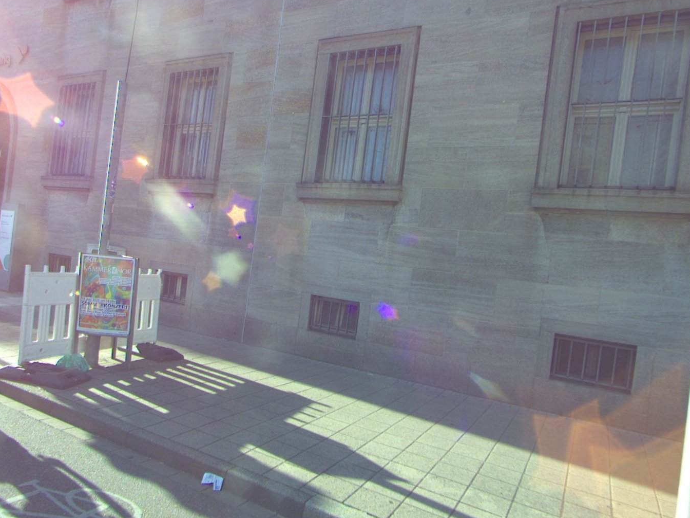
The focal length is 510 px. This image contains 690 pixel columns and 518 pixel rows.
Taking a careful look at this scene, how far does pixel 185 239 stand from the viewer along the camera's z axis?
29.1ft

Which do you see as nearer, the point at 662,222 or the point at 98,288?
the point at 98,288

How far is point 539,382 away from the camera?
20.8 feet

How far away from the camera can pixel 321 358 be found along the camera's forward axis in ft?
24.9

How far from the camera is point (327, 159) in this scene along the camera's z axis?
7866 millimetres

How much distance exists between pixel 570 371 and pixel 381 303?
2446 millimetres

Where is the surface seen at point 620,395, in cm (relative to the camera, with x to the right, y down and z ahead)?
(306, 148, 604)

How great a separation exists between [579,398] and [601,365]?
0.45 metres

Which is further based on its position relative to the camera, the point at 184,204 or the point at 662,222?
the point at 184,204

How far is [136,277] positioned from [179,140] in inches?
185

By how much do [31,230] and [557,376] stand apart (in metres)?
10.9

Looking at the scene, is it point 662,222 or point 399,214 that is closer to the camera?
point 662,222

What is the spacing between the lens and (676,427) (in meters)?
5.79

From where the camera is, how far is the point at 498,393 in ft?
21.5

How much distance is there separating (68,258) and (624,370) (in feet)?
33.6

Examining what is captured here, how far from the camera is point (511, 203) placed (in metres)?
6.66

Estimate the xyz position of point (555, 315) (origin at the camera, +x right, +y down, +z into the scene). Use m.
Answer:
(2.49, 0.66, 6.36)

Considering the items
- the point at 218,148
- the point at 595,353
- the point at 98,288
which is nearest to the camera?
the point at 98,288

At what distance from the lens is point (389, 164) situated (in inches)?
290

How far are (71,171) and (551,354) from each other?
10.1 m

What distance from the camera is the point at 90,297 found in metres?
5.46

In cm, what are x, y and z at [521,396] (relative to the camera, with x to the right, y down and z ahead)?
(212, 162, 642)

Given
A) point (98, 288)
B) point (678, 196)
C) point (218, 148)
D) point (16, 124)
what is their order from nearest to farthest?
point (98, 288), point (678, 196), point (218, 148), point (16, 124)
